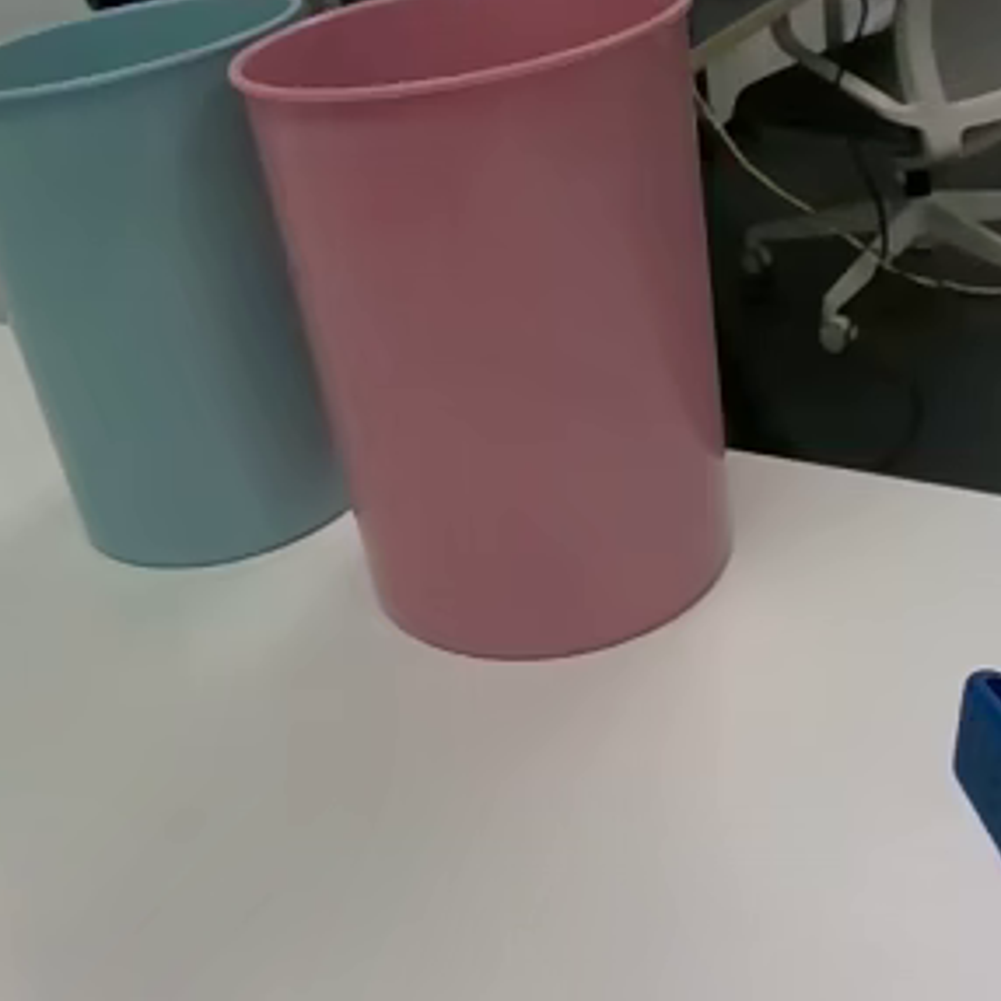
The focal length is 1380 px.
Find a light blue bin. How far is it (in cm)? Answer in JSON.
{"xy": [124, 215], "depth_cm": 54.4}
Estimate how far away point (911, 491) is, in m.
0.565
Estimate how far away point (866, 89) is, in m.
2.354
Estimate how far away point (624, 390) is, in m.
0.472
